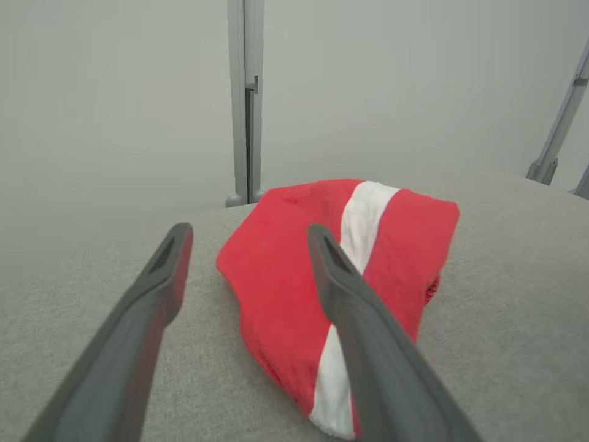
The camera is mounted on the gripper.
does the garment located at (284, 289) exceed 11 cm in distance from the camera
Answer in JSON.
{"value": true}
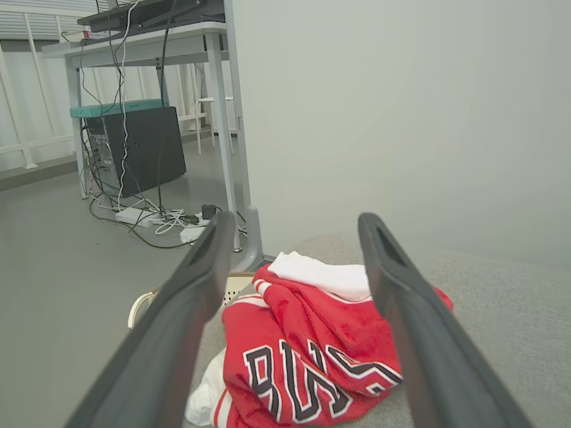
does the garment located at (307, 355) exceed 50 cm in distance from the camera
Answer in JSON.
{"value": false}
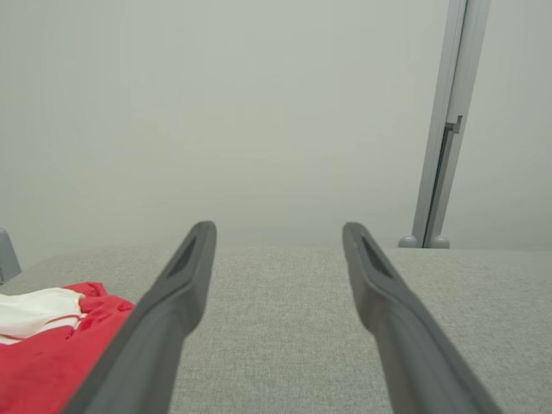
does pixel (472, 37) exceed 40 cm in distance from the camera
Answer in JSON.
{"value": true}
